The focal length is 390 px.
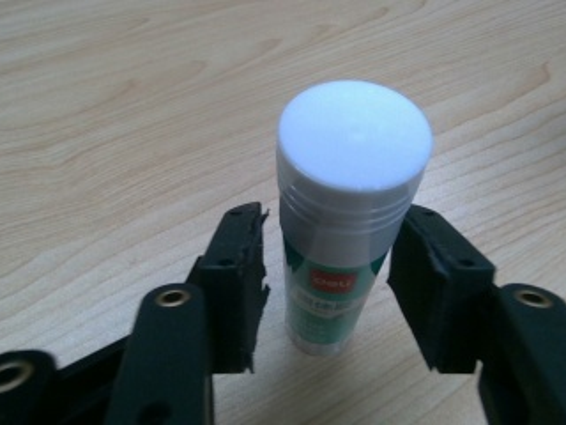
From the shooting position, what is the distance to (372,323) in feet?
0.469

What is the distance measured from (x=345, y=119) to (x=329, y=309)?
44 mm

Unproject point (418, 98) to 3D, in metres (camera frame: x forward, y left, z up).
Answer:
(0.212, -0.075, 0.064)

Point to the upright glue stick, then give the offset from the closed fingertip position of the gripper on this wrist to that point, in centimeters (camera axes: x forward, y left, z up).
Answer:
(344, 213), offset (-5.2, 0.2, 0.7)

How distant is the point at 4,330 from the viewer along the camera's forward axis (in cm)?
14.3

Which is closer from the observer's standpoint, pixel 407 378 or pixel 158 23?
pixel 407 378

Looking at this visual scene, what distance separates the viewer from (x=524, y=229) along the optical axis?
0.539 feet

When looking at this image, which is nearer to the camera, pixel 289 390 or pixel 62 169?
pixel 289 390

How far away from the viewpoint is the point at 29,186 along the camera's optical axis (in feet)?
0.590

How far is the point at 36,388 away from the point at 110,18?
270mm

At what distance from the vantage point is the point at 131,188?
0.588ft

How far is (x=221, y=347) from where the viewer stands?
0.078 m

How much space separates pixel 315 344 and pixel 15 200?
5.87 inches

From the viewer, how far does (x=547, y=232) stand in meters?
0.164

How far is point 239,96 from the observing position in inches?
8.42

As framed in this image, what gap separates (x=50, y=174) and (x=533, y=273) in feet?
0.718

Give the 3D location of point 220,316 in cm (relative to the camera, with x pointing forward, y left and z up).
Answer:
(7.6, 1.2, -2.0)

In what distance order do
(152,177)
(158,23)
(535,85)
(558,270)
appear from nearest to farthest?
1. (558,270)
2. (152,177)
3. (535,85)
4. (158,23)
